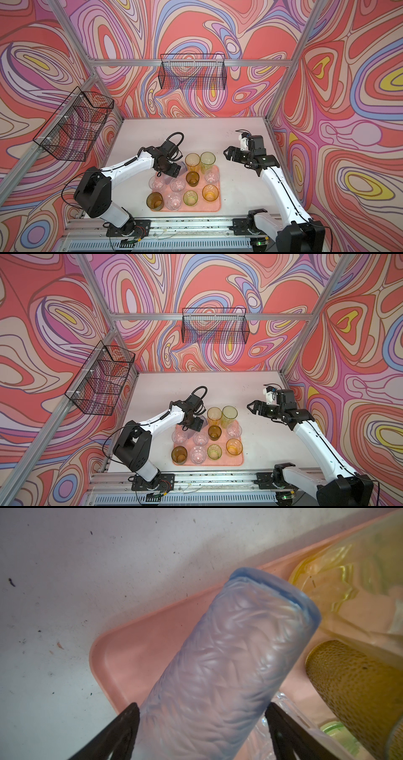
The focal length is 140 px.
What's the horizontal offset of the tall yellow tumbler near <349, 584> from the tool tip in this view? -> Looks like 13.7 cm right.
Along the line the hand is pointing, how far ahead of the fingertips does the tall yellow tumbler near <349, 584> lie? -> 7.2 cm more.
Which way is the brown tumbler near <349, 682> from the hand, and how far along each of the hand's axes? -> The fingertips need to go 10.4 cm right, 1.4 cm up and 1.1 cm forward.
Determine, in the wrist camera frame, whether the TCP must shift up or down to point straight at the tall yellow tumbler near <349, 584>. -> The gripper should go up.
